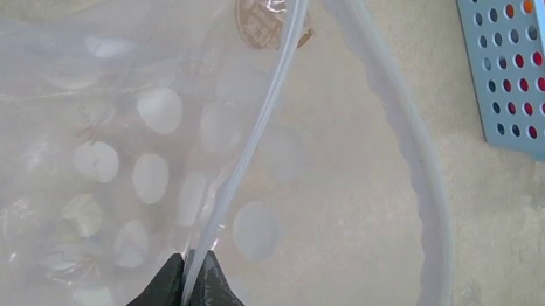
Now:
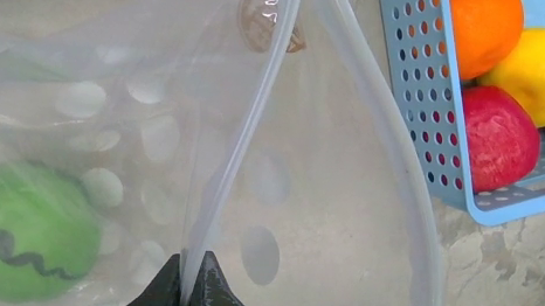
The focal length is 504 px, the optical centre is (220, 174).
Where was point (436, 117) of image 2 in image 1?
[519, 61]
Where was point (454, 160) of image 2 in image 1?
[544, 108]
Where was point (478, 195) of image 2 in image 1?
out of view
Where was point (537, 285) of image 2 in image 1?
out of view
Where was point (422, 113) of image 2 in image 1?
[502, 59]
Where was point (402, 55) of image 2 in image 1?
out of view
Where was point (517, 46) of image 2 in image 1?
out of view
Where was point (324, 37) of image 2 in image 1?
out of view
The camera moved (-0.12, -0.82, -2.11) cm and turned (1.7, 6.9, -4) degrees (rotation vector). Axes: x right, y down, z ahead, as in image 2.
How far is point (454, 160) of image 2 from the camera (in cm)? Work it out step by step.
Match in image 1: (544, 108)
Lens distortion: small
With the camera's turn undone = (544, 108) rotated by (-1.7, -6.9, 4) degrees = (466, 146)
Shift in y = 146 - 160 = -14 px
Pixels from centre = 146 - 174 = -28 px
Depth = (focal length * move down - pixels from centre * move ahead) / shift = (504 * (-0.82) - (-28) * (-2.11)) / (-14) = (-413.28 - 59.08) / (-14) = -472.36 / (-14) = 33.7 cm
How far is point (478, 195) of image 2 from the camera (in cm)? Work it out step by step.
Match in image 1: out of view, so can't triangulate
Depth by eye ~ 35.0 cm
